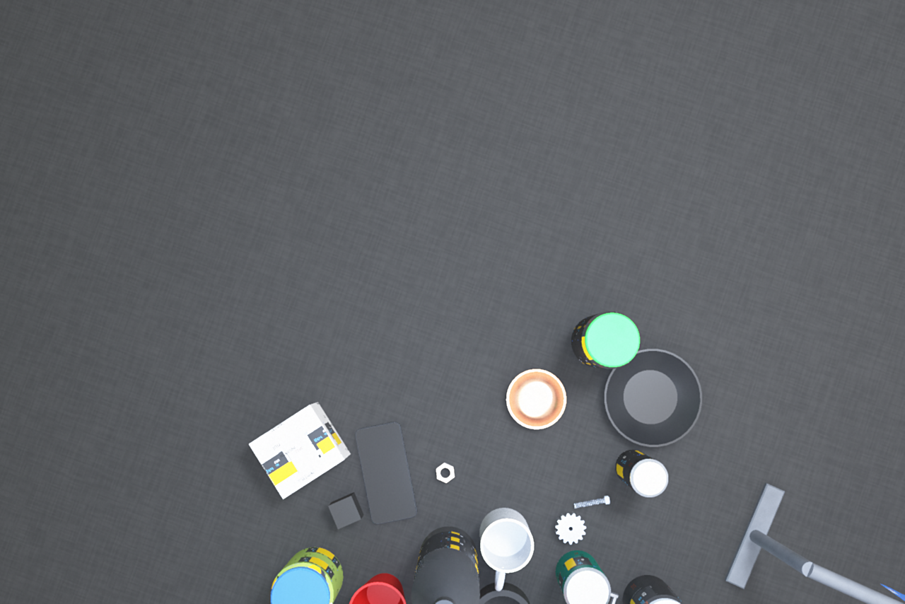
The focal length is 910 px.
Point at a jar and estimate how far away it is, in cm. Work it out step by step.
Position in the image: (605, 340)
Opposite edges: (605, 312), (605, 368)
Size in pixels = 368 - 312 = 56 px
Real size ≈ 7.7 cm
Distance from the camera = focal length * real size / size in pixels = 910 * 7.7 / 56 = 125.1 cm
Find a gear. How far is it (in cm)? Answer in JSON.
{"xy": [572, 531], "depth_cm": 137.8}
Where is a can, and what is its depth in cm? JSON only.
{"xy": [582, 579], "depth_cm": 127.5}
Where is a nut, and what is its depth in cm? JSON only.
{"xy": [440, 476], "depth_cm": 139.3}
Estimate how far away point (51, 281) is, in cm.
143.1
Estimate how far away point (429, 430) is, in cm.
141.1
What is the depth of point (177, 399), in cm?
141.8
